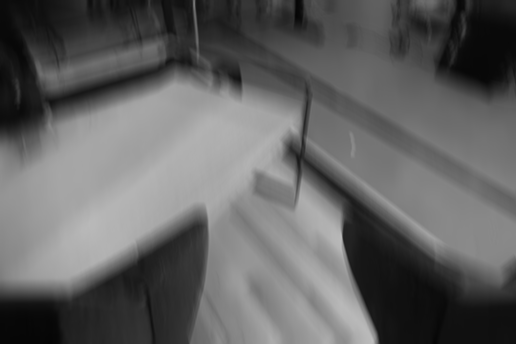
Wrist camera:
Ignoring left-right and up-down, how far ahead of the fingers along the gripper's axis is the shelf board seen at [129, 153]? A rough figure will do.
0.20 m.
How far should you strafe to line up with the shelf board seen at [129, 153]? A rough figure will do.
0.13 m left.
